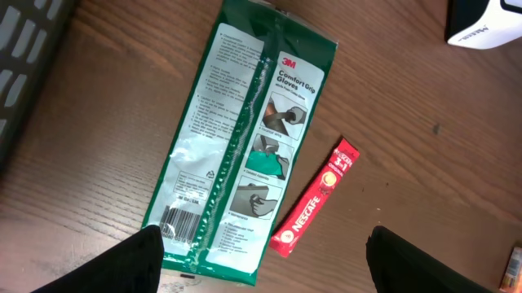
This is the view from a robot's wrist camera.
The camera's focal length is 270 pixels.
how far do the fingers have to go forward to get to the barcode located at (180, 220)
137 millimeters.
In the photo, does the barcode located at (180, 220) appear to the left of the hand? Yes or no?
Yes.
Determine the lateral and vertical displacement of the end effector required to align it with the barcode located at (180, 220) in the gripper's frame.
83 millimeters to the left / 113 millimeters down.
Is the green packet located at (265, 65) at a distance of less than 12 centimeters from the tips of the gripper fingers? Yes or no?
No.
